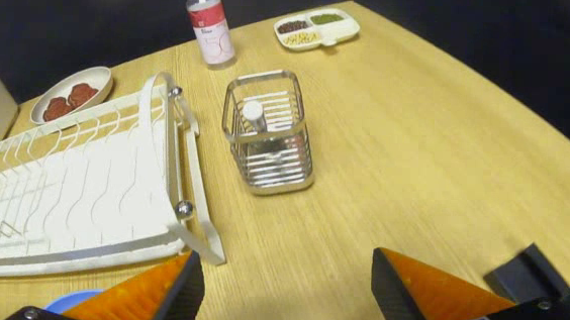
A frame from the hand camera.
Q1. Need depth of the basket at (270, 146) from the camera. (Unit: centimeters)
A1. It's 29.6 cm away.

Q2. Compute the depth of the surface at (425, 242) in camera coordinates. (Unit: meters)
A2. 0.242 m or so.

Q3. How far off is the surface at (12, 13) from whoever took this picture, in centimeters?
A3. That's 52.6 cm.

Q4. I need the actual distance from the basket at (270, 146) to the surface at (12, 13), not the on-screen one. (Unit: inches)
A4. 31.6 in or so.

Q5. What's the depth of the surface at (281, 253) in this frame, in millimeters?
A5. I'd estimate 264 mm.

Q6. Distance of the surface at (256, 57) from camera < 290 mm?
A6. no

